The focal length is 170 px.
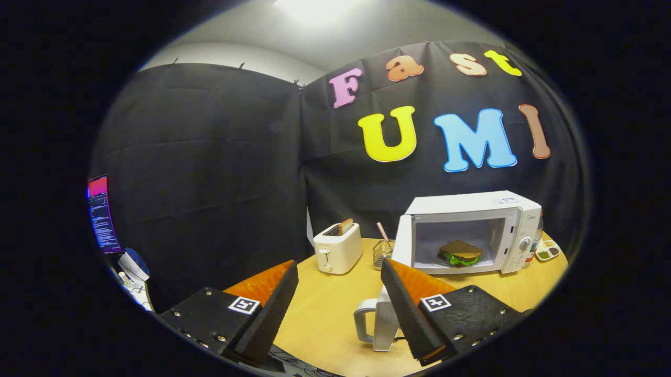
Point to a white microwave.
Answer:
(516, 220)

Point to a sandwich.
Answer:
(460, 253)

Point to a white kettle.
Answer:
(378,321)

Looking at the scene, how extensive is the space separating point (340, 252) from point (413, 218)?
0.262 meters

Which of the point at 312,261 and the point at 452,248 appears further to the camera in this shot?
the point at 312,261

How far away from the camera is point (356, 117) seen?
0.884 m

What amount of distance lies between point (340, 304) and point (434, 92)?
1.055 meters

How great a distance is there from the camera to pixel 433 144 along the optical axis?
2.182ft

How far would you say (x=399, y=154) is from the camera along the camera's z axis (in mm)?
770

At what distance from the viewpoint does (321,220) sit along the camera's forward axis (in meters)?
1.079

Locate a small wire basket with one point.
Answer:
(382,253)

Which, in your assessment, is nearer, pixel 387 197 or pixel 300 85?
pixel 387 197

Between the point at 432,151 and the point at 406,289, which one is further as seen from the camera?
the point at 432,151

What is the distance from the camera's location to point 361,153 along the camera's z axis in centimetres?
88.5

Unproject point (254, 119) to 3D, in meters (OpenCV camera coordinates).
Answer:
(-0.489, -0.499, 0.802)

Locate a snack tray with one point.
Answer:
(548, 250)

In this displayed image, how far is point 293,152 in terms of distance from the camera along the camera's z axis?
1025 mm

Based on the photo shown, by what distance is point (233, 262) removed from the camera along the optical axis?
67.6 cm

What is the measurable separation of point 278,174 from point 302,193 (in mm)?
218

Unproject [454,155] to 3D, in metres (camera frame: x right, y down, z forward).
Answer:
(0.498, -0.200, 0.609)

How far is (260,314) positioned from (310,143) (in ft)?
3.630

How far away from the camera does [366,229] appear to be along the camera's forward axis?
915 mm

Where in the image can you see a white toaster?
(338,247)
